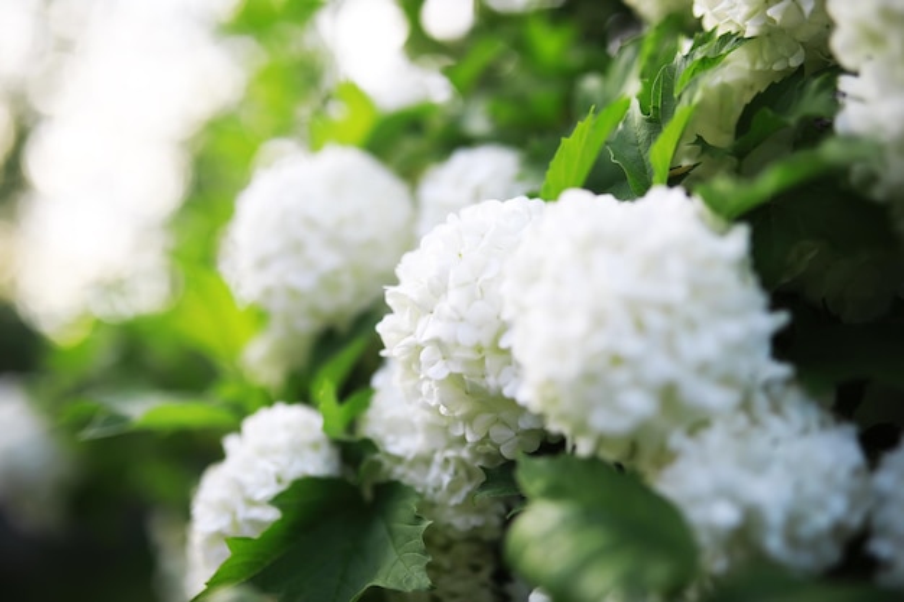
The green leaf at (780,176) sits 29.0 cm from the camera.
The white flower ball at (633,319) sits 29.3 cm from the camera.
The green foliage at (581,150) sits 36.4 cm from the camera.
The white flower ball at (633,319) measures 7.1 cm across.
